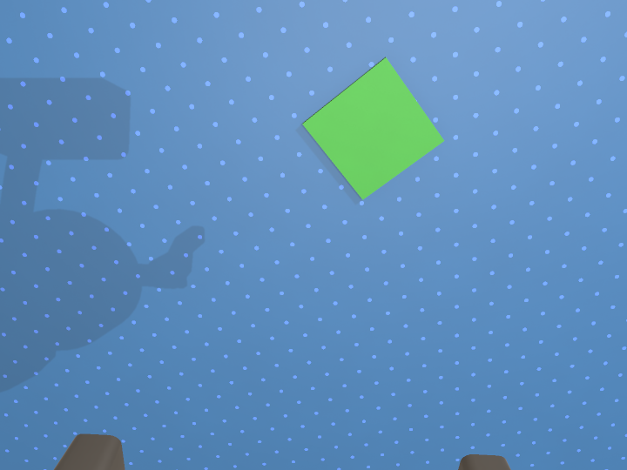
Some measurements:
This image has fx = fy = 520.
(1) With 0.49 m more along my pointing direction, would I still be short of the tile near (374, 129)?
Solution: no
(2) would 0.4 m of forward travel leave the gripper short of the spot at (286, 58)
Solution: no
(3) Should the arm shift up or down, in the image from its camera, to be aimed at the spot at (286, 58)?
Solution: up
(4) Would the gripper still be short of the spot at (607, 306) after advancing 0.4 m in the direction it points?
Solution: no
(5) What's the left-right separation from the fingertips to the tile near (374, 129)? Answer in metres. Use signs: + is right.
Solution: 0.034
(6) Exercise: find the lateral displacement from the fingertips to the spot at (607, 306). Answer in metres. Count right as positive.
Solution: 0.189
